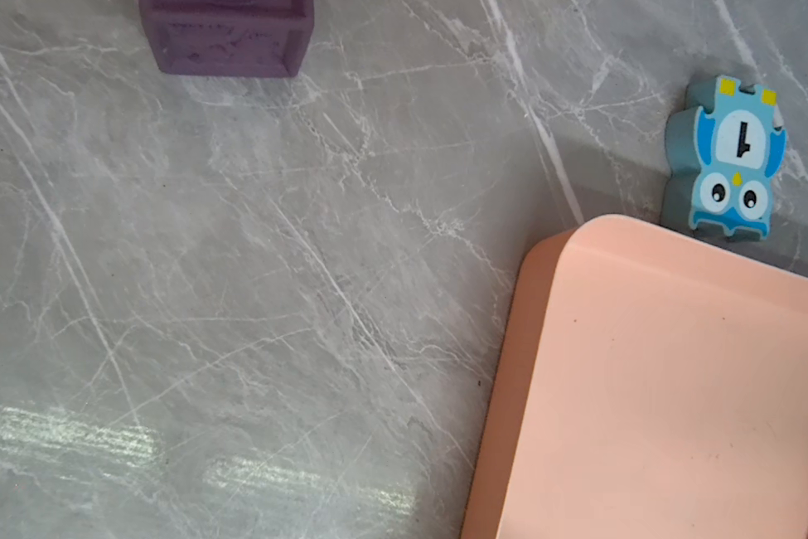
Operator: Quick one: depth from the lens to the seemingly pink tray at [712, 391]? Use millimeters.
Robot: 290mm.
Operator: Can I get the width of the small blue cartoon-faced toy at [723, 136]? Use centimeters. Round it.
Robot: 6cm.
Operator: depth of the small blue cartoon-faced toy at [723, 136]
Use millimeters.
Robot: 263mm.
